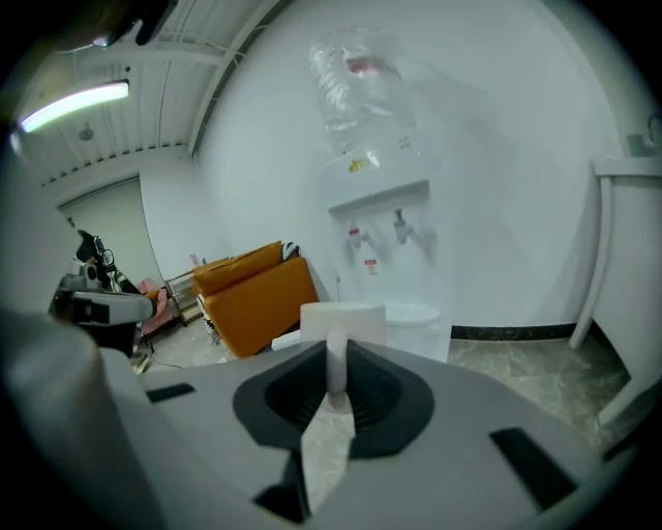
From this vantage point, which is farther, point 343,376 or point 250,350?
point 250,350

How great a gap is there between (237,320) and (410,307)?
2.648ft

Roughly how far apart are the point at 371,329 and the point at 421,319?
0.290 m

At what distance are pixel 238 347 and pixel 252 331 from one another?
4.64 inches

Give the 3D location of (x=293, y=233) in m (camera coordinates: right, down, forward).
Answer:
(-0.298, -0.223, 1.086)

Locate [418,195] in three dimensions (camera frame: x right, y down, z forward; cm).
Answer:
(15.9, -13.2, 26.3)

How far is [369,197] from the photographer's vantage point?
1.047 feet

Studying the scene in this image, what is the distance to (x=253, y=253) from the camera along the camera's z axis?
0.851 metres

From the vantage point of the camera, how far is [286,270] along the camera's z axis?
98.8 cm

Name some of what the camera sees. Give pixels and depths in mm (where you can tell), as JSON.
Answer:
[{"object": "water dispenser", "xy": [378, 208]}, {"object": "white cup", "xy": [357, 320], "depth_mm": 115}]

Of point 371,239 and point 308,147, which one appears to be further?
point 308,147

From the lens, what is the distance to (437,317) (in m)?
0.317

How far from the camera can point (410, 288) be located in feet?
1.196

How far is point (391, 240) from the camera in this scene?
0.350m

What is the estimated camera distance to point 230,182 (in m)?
1.415

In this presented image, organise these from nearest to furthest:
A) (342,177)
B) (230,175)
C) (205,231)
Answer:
(342,177), (230,175), (205,231)

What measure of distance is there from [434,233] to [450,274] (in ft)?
0.313

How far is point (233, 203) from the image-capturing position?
59.15 inches
